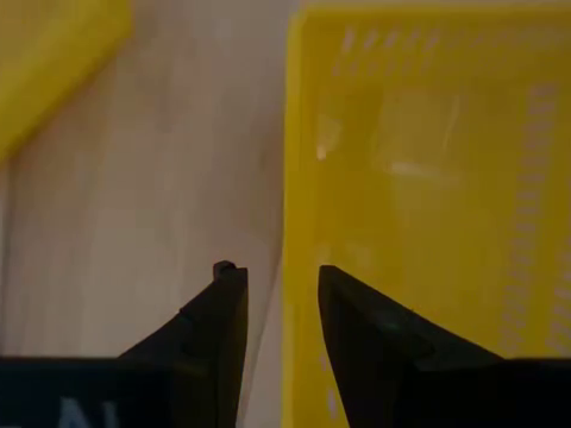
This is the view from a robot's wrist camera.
(1) Along the viewing direction, how far away is the surface at <496, 230>?
Solution: 19.0 cm
(2) Report the depth value at the surface at <25, 175>.
Solution: 17.6 cm
(3) what depth is the surface at <5, 321> at
Solution: 18.7 cm
(4) In this photo, does the surface at <61, 115> lie less than 40 cm from the point the shot was taken from?
Solution: yep
(5) Find the distance between the surface at <526, 83> and the surface at <496, 230>.
Solution: 6.6 cm
(6) How distant is the surface at <61, 115> from the surface at <407, 225>?
Solution: 17.2 cm
(7) How far is the surface at <330, 227> from me, looking through this camera?
Solution: 18.6 cm
